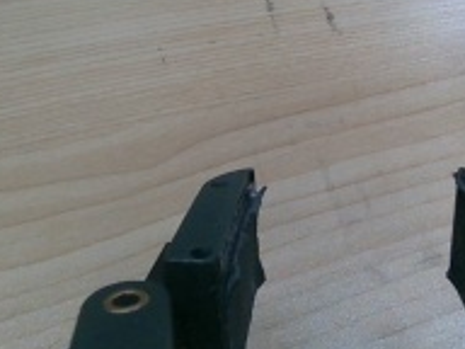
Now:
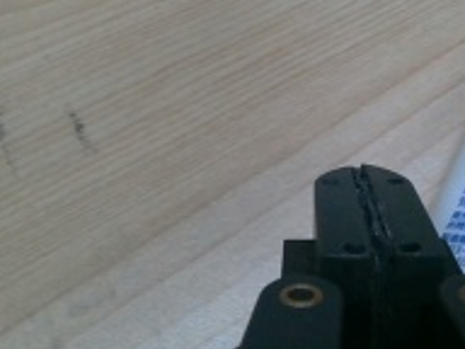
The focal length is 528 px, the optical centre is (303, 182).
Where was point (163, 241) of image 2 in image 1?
[385, 97]
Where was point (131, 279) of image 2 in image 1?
[357, 115]
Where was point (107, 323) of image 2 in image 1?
[334, 137]
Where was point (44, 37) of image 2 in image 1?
out of view
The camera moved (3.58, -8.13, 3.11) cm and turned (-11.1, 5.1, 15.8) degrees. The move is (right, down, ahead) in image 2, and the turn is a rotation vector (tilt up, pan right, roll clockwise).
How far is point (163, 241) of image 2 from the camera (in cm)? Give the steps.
Same point in image 1: (385, 97)
Lens distortion: small
With the camera's turn undone = (385, 97) rotated by (11.1, -5.1, -15.8) degrees = (299, -24)
Shift in y = -24 - 241 = -265 px
Pixels from centre = -24 - 182 = -206 px
Depth = (focal length * move down - pixels from centre * move ahead) / shift = (528 * (-8.13) - (-206) * 3.11) / (-265) = (-4292.64 - (-640.66)) / (-265) = -3651.98 / (-265) = 13.8 cm
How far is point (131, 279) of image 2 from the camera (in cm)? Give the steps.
Same point in image 1: (357, 115)
Lens distortion: small
With the camera's turn undone = (357, 115) rotated by (11.1, -5.1, -15.8) degrees = (276, 2)
Shift in y = 2 - 279 = -277 px
Pixels from centre = 2 - 182 = -180 px
Depth = (focal length * move down - pixels from centre * move ahead) / shift = (528 * (-8.13) - (-180) * 3.11) / (-277) = (-4292.64 - (-559.8)) / (-277) = -3732.84 / (-277) = 13.5 cm
